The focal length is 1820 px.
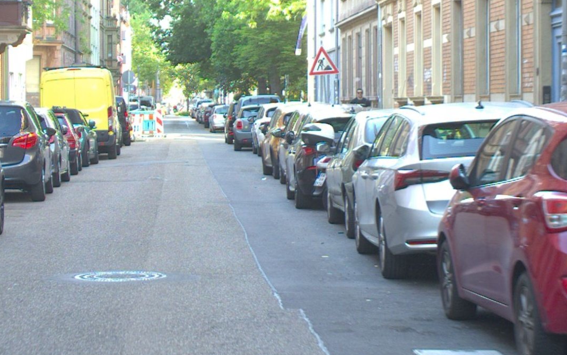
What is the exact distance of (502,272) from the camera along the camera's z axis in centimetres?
1111

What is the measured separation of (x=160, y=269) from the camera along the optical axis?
1596cm

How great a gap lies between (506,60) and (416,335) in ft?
71.1

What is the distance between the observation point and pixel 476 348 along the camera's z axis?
11.3 m

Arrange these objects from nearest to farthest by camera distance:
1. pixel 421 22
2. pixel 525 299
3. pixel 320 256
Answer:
pixel 525 299 < pixel 320 256 < pixel 421 22

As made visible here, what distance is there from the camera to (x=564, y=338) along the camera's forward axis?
9937 millimetres

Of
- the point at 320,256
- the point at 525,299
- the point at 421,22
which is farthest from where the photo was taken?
the point at 421,22

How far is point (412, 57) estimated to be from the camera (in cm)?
4735

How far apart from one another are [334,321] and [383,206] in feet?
14.1

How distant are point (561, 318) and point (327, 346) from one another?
1.87 m

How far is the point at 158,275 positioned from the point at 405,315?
3.24 m

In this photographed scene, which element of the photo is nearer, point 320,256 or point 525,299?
point 525,299

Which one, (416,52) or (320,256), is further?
(416,52)

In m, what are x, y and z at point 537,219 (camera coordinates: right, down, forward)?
(1.42, 0.23, 10.26)

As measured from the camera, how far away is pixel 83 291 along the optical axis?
555 inches

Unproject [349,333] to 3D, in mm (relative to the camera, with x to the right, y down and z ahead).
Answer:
(424, 1000, 11806)

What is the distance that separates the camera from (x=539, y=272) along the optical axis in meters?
10.5

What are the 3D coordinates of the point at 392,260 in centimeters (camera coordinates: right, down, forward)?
(92, 70, 1544)

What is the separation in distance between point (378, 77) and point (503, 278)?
1755 inches

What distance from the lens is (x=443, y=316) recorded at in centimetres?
1281

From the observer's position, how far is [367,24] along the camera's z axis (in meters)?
59.0

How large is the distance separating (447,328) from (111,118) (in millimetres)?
36860
